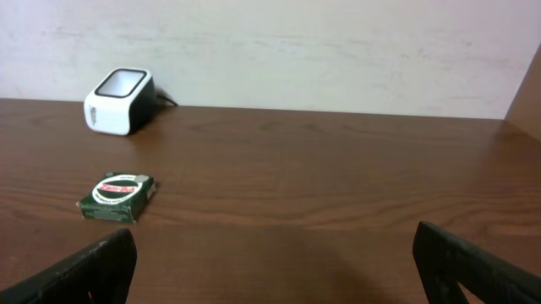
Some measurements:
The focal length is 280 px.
how far is the green ointment box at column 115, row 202 away from the gripper tips
Measure in mm. A rough figure will do. Looks like 280 mm.
